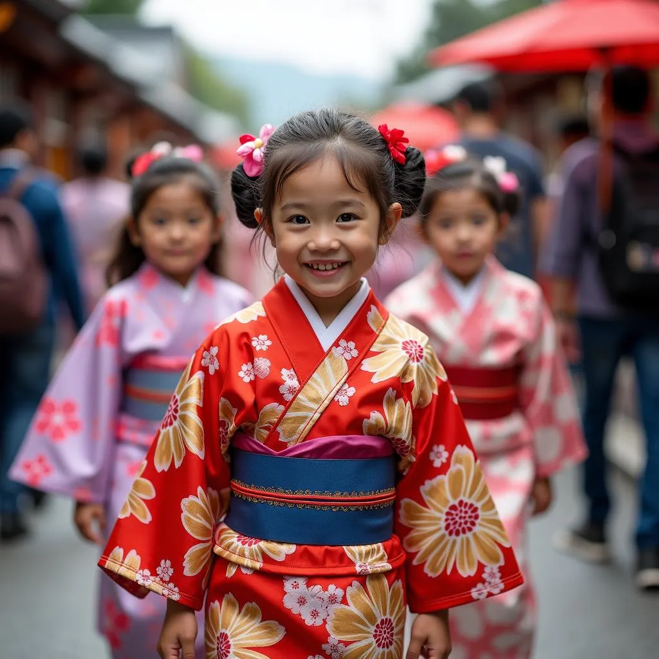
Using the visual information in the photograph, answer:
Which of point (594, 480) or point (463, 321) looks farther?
point (594, 480)

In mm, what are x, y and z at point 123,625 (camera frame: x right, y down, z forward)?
(-637, 916, 3312)

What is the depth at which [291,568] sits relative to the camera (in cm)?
243

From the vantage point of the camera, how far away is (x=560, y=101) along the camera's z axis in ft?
49.4

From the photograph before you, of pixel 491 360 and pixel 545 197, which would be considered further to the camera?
pixel 545 197

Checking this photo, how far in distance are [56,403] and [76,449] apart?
18cm

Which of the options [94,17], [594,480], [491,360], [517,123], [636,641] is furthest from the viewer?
[94,17]

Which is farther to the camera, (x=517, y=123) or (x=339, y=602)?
(x=517, y=123)

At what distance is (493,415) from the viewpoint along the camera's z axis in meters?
3.61

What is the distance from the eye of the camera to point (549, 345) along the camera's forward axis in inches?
147

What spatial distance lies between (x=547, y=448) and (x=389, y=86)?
5288cm

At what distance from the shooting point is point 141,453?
3494 mm

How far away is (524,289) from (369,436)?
1.45m

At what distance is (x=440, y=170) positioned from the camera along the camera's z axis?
3.88 m

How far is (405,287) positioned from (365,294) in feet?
3.86

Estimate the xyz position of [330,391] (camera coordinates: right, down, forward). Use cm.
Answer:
(0, 14, 247)

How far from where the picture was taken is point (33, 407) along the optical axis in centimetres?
588

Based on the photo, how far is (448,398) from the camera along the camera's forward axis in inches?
105

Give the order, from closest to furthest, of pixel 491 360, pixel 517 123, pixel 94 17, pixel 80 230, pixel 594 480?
1. pixel 491 360
2. pixel 594 480
3. pixel 80 230
4. pixel 517 123
5. pixel 94 17

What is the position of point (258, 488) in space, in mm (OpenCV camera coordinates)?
(-165, 368, 2480)

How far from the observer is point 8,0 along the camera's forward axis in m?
10.0

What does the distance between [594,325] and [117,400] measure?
266 centimetres

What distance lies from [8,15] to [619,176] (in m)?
6.82
